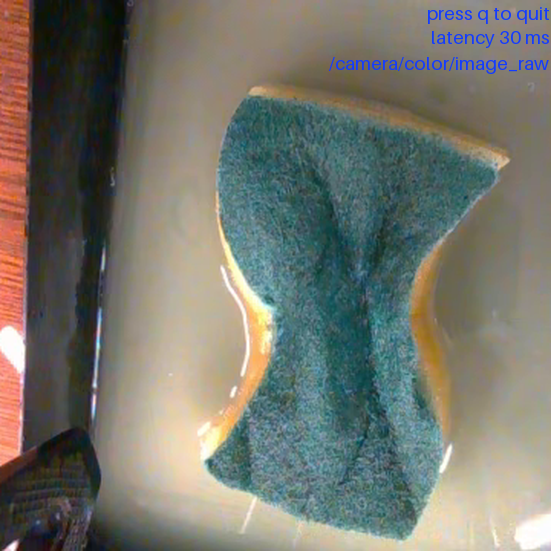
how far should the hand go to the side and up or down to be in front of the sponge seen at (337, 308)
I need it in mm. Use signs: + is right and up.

-2, 8

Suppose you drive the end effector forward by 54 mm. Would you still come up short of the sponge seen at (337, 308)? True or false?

false

